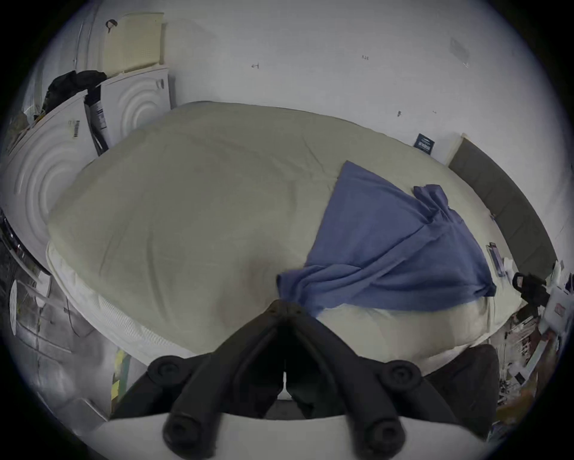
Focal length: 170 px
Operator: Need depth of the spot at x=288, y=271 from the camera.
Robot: 0.209 m
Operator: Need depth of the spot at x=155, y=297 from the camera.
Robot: 0.154 m
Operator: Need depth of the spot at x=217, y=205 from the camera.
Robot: 0.256 m
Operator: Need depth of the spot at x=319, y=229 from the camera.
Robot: 0.254 m
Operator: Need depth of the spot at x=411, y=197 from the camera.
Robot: 0.355 m
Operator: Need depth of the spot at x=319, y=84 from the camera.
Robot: 0.765 m
